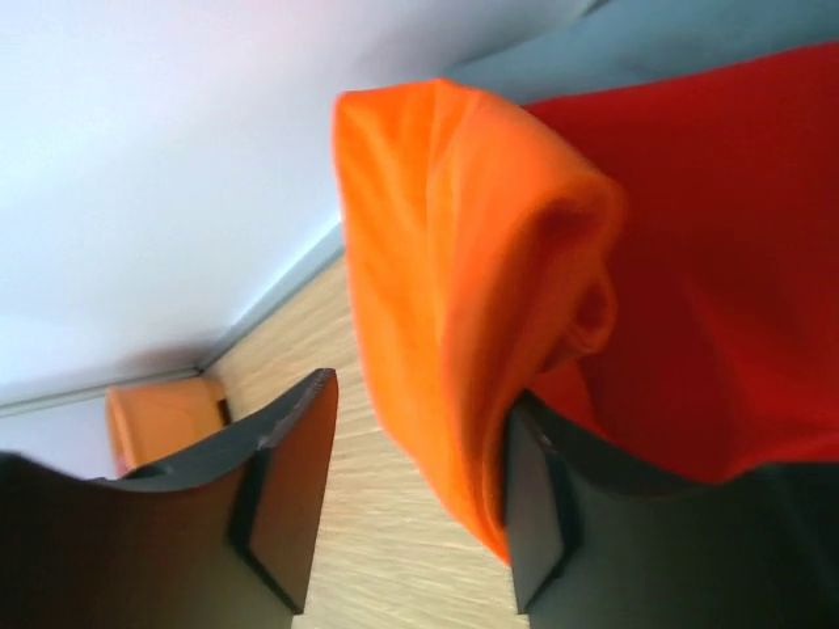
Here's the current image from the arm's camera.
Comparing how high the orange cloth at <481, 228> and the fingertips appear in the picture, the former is higher.
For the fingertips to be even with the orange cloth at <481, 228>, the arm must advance 0.6 in.
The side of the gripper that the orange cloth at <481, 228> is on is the right.
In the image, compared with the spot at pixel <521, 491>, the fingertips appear higher.
